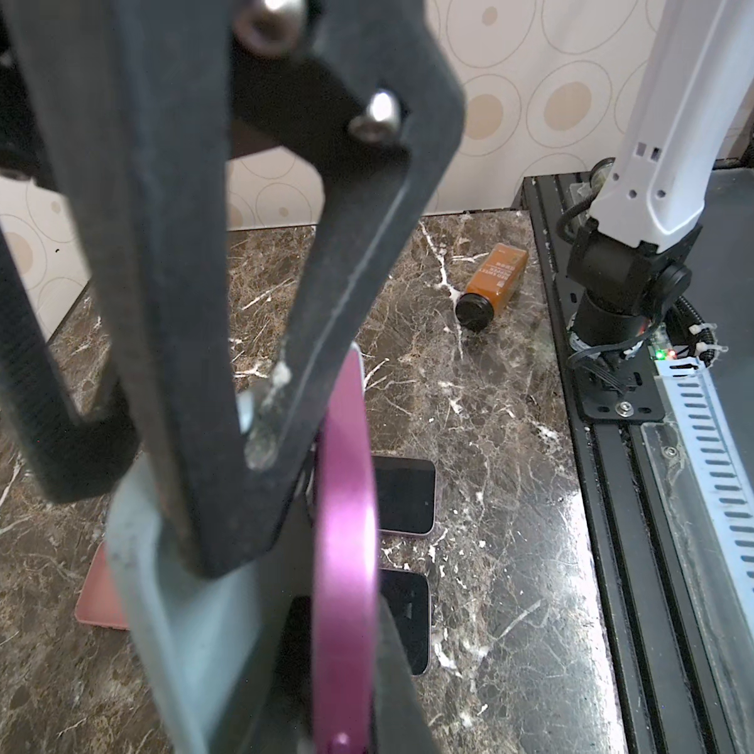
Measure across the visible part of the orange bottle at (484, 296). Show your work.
Physical span ~ 11.1 cm
Opposite edges: (465, 328), (516, 248)
Span in pixels = sqrt((516 - 465)**2 + (328 - 248)**2) = 95 px
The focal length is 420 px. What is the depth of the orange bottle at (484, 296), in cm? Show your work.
Distance from the camera = focal length * physical span / span in pixels = 420 * 11.1 / 95 = 49.1 cm
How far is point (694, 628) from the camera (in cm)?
30.9
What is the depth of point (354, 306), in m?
0.07
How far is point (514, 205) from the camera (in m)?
0.69
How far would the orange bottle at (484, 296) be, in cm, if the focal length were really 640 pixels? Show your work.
Distance from the camera = focal length * physical span / span in pixels = 640 * 11.1 / 95 = 74.8 cm
